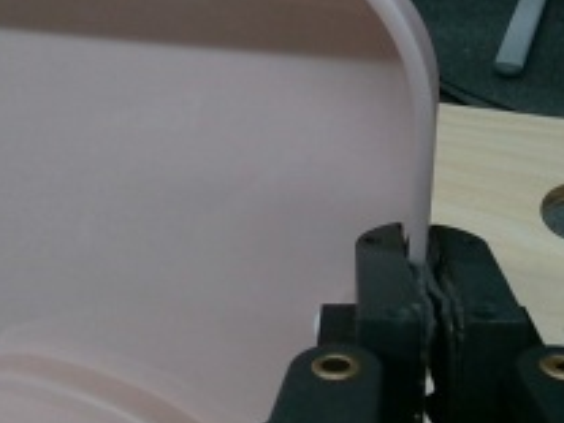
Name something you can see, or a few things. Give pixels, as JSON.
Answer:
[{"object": "lid", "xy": [101, 155]}]

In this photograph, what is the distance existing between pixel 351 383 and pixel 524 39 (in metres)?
1.517

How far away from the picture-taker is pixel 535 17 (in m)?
1.429

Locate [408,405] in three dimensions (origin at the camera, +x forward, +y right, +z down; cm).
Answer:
(7.5, 1.7, 2.6)

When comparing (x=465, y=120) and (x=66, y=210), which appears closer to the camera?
(x=66, y=210)

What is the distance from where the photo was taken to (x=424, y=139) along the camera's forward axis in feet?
0.294

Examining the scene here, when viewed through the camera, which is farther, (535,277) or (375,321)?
(535,277)

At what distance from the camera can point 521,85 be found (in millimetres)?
1332

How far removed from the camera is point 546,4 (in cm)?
150.3

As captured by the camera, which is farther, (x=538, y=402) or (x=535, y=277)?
(x=535, y=277)

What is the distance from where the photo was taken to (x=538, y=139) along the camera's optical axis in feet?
1.301

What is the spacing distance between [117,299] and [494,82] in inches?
52.65

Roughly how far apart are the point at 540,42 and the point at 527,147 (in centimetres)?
118.5

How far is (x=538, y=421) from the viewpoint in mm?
59

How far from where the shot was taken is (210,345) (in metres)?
0.178

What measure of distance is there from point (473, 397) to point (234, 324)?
107mm

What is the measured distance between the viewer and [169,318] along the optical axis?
0.598 ft

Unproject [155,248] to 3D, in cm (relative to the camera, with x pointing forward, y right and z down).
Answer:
(17.8, -3.6, 1.1)
